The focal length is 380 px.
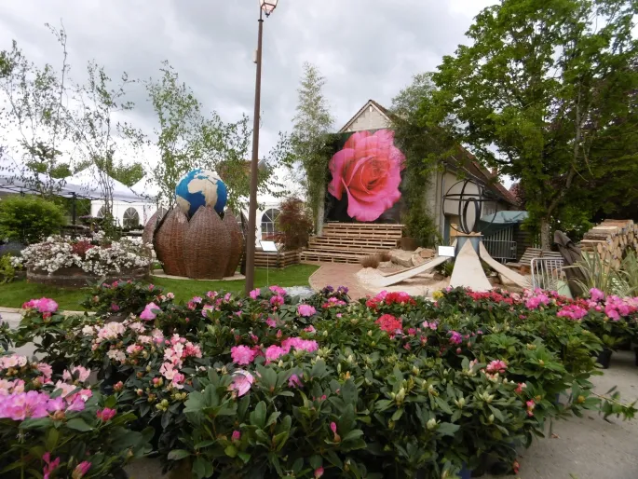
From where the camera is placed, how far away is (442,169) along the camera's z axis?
1335 cm

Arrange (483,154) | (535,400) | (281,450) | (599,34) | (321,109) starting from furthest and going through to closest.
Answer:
1. (321,109)
2. (483,154)
3. (599,34)
4. (535,400)
5. (281,450)

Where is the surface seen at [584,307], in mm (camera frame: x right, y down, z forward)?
(2431, 627, 3500)

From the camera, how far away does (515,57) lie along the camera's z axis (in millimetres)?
11312

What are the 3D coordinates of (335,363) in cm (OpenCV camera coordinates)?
(8, 57, 176)

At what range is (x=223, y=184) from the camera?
359 inches

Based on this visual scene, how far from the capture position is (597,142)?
11.0 m

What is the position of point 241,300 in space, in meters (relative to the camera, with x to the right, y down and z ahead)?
(-0.59, 0.46, 2.90)

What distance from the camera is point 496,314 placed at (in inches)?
127

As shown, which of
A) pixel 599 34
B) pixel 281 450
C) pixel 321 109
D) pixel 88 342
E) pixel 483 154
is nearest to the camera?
pixel 281 450

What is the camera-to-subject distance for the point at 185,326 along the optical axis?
263cm

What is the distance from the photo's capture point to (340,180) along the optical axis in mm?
16844

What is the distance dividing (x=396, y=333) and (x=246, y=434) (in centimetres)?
143

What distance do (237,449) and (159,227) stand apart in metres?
8.32

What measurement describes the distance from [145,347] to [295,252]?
11515 millimetres

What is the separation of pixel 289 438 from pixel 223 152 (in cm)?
1203

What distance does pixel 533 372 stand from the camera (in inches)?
73.7

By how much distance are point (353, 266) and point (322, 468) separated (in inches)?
477

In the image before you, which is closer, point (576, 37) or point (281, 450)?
point (281, 450)

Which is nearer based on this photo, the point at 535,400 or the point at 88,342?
the point at 535,400

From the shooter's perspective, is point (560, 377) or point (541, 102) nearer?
point (560, 377)

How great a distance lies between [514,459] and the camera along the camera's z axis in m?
1.81

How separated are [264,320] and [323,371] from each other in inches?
36.5
